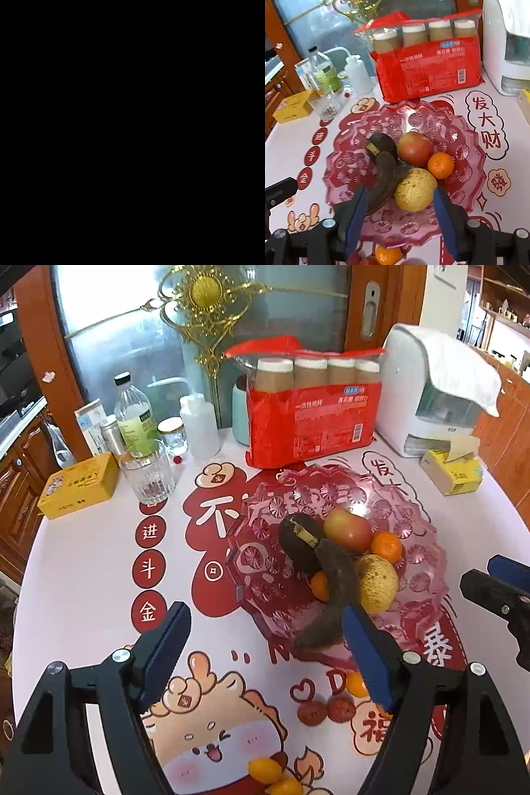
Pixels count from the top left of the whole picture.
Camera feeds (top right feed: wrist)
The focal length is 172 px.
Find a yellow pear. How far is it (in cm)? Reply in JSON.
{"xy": [415, 189], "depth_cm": 24.2}
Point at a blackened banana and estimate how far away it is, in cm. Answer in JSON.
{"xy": [384, 174], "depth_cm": 26.0}
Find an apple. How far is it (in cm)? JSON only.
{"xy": [414, 148], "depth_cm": 29.5}
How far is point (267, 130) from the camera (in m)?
1.120
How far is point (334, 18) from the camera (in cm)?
43.4
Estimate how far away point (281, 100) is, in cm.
128.9
